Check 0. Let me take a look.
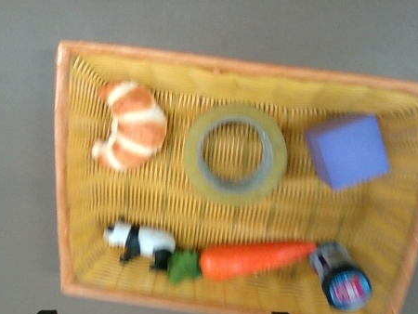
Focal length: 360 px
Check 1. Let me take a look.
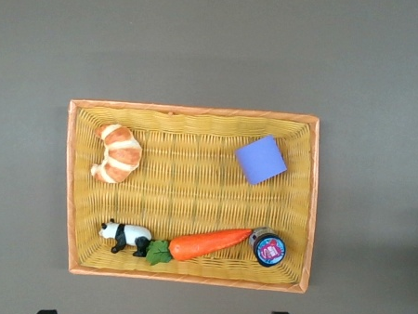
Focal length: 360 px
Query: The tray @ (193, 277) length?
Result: I'd say 403 millimetres.
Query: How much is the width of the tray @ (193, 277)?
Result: About 279 millimetres, judging by the image.
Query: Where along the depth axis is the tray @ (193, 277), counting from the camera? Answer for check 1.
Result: Roughly 591 millimetres from the viewpoint.
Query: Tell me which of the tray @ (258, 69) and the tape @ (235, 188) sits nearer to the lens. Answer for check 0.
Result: The tray is closest.
